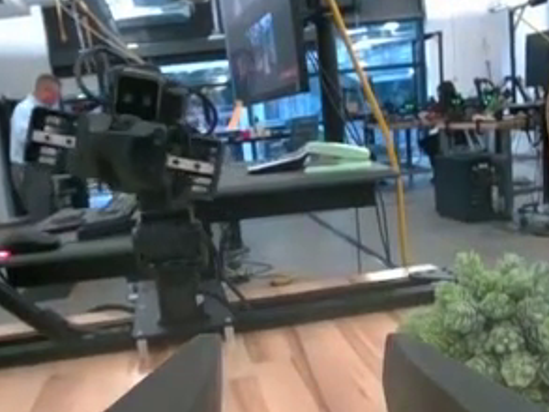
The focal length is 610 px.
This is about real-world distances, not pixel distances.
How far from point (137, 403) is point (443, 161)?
4962mm

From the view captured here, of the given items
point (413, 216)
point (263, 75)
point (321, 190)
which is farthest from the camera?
point (413, 216)

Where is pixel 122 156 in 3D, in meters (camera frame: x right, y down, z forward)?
(-0.132, -0.043, 0.527)

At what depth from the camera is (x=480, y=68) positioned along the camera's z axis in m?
5.60

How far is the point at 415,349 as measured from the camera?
0.321ft

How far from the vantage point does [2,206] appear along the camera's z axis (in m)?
5.53

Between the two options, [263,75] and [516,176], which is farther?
[516,176]

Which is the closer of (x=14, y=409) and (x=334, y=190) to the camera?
(x=14, y=409)

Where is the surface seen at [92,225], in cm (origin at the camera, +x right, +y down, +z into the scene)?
(-34.7, 3.8, 114.7)

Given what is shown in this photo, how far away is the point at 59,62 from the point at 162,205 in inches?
209.23

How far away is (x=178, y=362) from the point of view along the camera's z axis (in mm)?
90

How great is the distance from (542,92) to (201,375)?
494.8cm

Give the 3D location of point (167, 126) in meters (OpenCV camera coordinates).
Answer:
(-0.103, -0.076, 0.590)

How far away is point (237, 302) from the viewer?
80.4cm

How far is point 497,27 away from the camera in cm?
556.0

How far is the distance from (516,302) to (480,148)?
4.78m

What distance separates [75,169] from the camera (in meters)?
0.52

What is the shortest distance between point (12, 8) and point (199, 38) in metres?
1.67

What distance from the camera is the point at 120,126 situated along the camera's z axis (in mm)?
558

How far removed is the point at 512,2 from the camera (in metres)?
5.53

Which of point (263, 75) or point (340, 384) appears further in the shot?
point (263, 75)

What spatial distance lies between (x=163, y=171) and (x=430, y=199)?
5141mm

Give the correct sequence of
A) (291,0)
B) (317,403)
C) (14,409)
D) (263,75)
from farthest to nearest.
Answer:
1. (263,75)
2. (291,0)
3. (14,409)
4. (317,403)
